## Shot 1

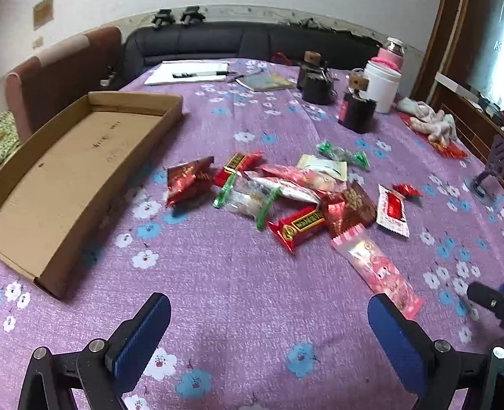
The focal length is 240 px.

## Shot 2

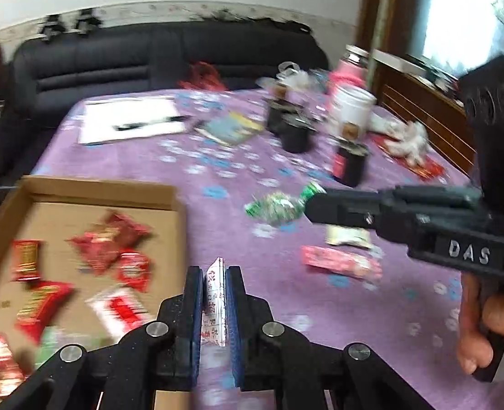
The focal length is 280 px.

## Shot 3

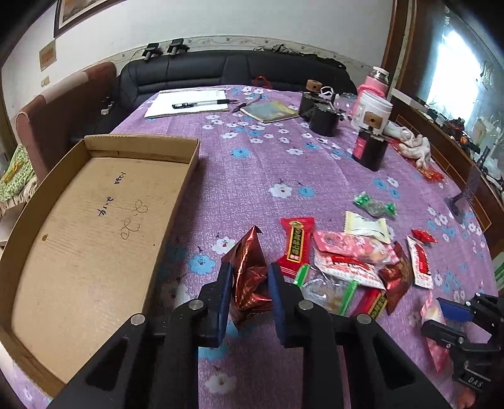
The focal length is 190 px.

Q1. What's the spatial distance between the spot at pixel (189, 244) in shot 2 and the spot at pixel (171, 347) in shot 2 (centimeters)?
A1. 22.9 centimeters

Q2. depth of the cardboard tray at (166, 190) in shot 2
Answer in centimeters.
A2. 31.1 centimeters

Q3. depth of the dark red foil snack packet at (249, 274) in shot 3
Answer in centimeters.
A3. 11.3 centimeters

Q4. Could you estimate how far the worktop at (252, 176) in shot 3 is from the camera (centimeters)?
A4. 23.2 centimeters

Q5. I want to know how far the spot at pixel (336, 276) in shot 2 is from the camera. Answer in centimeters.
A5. 30.1 centimeters

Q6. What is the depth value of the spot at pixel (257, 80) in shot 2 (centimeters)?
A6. 140.4 centimeters

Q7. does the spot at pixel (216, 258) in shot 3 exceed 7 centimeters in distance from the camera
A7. yes

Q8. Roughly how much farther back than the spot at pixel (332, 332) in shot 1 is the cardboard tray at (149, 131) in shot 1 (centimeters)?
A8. 9.8 centimeters

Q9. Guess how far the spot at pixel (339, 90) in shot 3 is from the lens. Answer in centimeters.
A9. 113.9 centimeters

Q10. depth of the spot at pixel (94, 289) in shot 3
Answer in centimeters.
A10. 11.9 centimeters

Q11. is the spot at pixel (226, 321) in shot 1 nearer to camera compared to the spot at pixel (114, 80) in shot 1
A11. yes

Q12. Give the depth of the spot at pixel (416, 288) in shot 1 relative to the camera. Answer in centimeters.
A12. 16.9 centimeters

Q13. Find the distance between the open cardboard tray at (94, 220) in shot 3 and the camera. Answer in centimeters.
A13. 16.1 centimeters

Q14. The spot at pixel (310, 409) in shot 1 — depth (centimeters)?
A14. 10.4 centimeters

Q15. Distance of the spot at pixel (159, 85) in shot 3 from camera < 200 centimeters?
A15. yes

